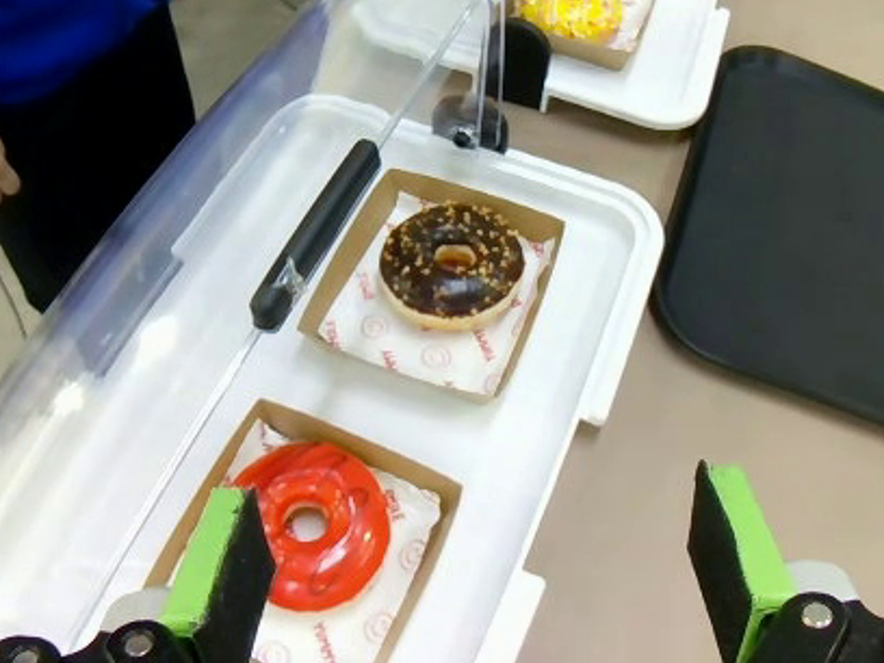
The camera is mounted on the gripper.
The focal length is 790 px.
Which is the far one, the chocolate donut at 453,258 or the red donut at 304,475?
A. the red donut
B. the chocolate donut

B

Ignore everything else; how wide is the chocolate donut at 453,258?
A. 0.129 metres
B. 0.092 metres

B

How far is the lid-up white tray at 661,89 from where the picture was taken?
A. 0.633 metres
B. 0.135 metres
C. 0.293 metres
D. 1.369 metres

A

Estimate depth: the black tray at 820,274.
A. 0.935 metres
B. 0.533 metres
C. 1.640 metres

B

